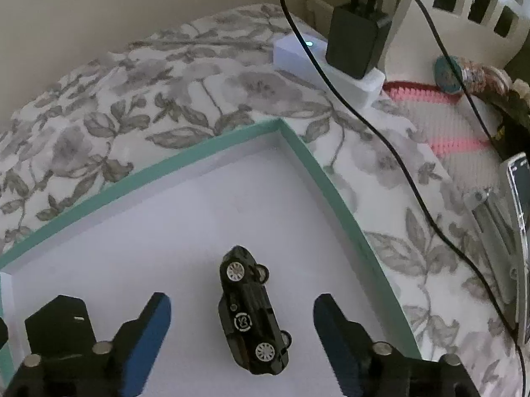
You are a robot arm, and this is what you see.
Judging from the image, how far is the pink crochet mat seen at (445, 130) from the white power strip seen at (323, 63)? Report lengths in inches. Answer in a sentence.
Measured point to point, the pink crochet mat seen at (445, 130) and the white power strip seen at (323, 63) are 6.5 inches apart.
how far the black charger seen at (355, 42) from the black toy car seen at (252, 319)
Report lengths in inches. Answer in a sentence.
The distance separating the black charger seen at (355, 42) and the black toy car seen at (252, 319) is roughly 8.7 inches.
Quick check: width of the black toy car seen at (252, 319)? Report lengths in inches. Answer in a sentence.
The black toy car seen at (252, 319) is approximately 1.1 inches in width.
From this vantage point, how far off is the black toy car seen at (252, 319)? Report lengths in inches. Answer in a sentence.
The black toy car seen at (252, 319) has a depth from the camera of 4.8 inches.
